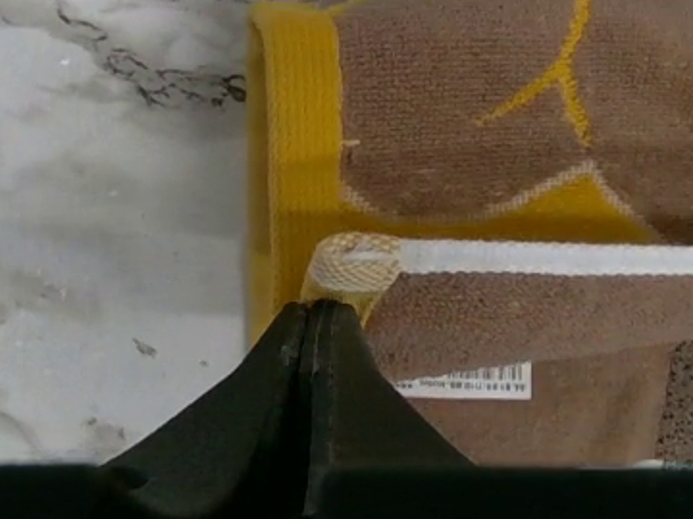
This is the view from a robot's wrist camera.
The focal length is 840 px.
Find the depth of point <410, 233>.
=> 17.1 centimetres
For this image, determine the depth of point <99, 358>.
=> 19.8 centimetres
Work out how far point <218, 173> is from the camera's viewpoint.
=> 19.1 centimetres
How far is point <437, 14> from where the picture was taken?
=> 17.1 centimetres
